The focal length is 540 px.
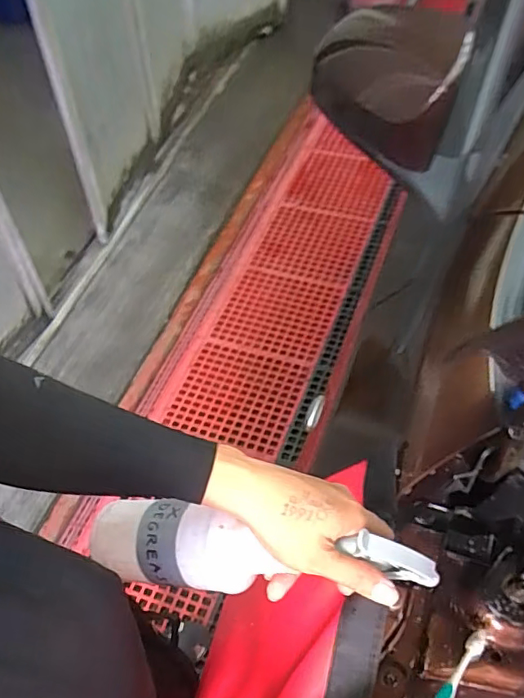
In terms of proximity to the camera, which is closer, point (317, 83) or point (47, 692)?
point (47, 692)

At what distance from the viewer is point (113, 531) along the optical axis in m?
0.48

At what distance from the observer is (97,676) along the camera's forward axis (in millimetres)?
319

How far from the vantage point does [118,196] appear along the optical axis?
2338 mm

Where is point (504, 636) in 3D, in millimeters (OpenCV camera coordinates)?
(232, 277, 477)

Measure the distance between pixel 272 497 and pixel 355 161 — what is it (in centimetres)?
226.2

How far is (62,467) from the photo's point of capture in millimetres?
388

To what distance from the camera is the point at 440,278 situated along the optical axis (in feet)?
2.44

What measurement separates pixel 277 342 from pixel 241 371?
0.16 m

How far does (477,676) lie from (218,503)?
1.052 ft

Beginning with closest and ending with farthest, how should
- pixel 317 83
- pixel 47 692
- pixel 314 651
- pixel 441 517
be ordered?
pixel 47 692, pixel 314 651, pixel 441 517, pixel 317 83

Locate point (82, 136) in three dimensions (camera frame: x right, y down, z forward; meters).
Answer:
(-0.614, -0.640, 2.076)

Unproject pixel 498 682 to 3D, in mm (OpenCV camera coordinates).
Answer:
(226, 317, 461)

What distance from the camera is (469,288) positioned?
0.71m

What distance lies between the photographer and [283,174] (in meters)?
2.56

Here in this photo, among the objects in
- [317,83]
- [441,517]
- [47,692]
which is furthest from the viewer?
[317,83]

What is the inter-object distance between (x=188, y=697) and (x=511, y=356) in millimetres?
483

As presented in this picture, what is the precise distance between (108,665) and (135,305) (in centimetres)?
179.6

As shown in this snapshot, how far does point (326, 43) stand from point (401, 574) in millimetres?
682

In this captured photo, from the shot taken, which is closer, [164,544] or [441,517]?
[164,544]

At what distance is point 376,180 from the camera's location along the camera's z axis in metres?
2.27

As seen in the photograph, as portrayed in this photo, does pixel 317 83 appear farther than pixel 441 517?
Yes

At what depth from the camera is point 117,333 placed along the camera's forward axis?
196.6 cm
